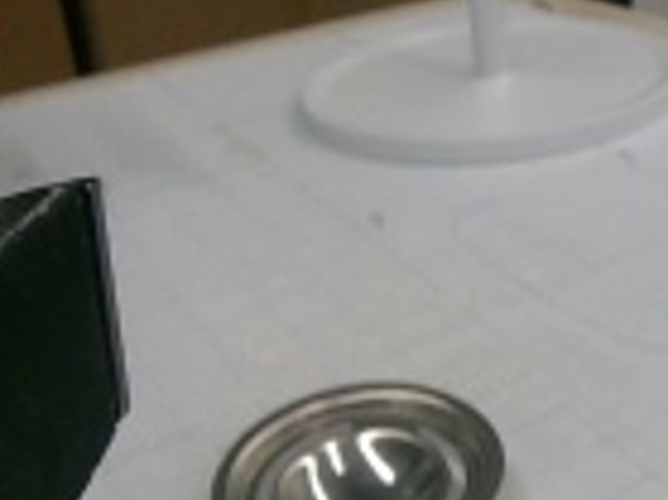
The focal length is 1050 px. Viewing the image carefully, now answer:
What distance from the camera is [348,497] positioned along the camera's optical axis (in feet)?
0.880

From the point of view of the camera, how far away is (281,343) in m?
0.360

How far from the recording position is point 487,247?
398 millimetres

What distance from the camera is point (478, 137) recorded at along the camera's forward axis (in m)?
0.476

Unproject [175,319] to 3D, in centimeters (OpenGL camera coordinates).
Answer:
(-5.4, -2.4, -38.6)

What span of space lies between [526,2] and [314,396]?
554 mm

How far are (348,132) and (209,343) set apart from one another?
17.7 centimetres

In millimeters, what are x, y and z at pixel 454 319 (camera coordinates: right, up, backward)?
(41, -23, -353)

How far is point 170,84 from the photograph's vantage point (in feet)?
2.223

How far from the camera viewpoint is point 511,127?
19.01 inches

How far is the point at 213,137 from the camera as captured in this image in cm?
56.6

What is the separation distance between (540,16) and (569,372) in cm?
42.2

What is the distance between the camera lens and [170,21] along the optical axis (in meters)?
1.989

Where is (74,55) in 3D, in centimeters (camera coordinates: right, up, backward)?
(-47.9, 37.1, -204.1)

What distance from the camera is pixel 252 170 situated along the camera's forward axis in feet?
1.680

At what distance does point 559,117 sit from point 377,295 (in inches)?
6.21
